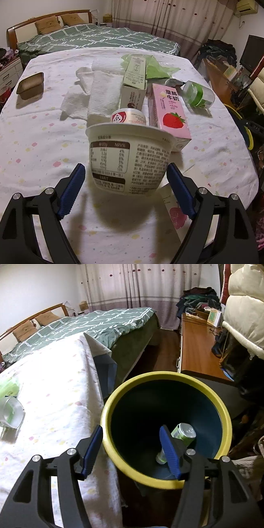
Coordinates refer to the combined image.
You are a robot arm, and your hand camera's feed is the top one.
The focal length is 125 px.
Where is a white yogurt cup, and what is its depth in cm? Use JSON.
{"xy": [129, 158], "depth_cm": 8.7}
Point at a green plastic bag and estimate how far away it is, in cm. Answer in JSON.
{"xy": [156, 67], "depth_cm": 25.6}
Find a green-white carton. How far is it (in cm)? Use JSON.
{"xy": [135, 81], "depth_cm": 15.5}
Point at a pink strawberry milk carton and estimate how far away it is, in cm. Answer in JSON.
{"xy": [168, 109], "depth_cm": 18.2}
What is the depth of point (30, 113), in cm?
19.1
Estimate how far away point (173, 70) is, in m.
0.301
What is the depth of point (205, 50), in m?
1.517
